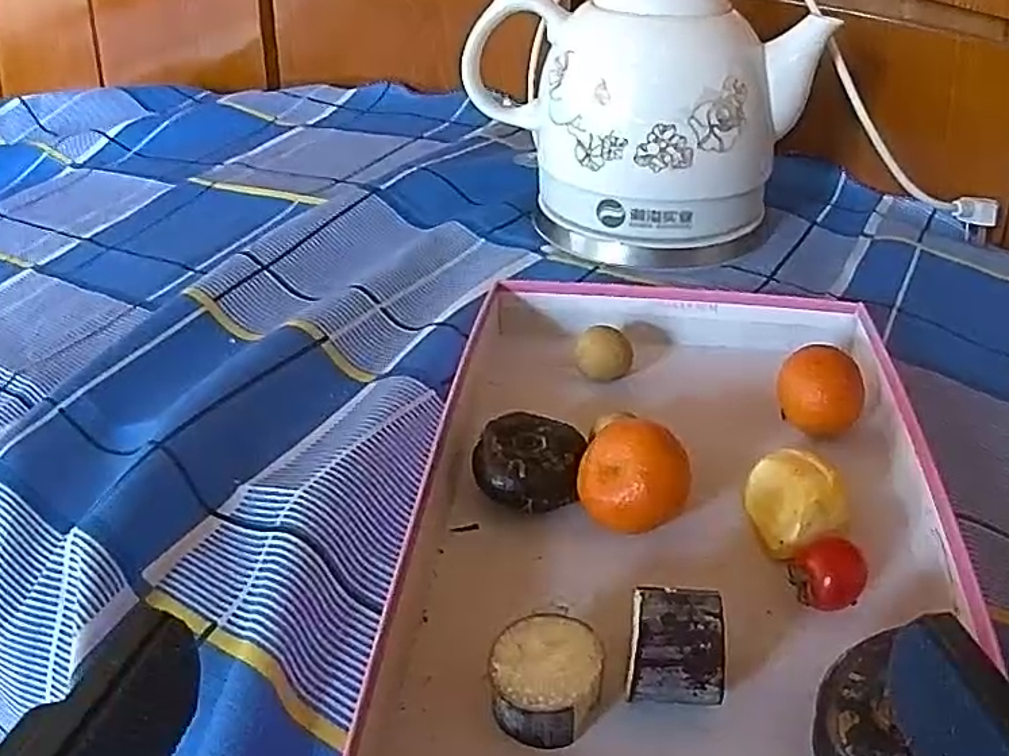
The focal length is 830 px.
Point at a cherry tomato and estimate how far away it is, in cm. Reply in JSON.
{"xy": [828, 573], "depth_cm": 26.3}
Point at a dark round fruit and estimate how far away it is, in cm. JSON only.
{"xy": [528, 465], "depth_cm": 30.4}
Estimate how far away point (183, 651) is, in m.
0.099
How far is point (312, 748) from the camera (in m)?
0.233
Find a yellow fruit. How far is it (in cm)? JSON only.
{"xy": [794, 498], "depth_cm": 28.9}
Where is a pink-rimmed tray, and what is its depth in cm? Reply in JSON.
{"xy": [400, 647], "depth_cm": 24.8}
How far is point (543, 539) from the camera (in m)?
0.306
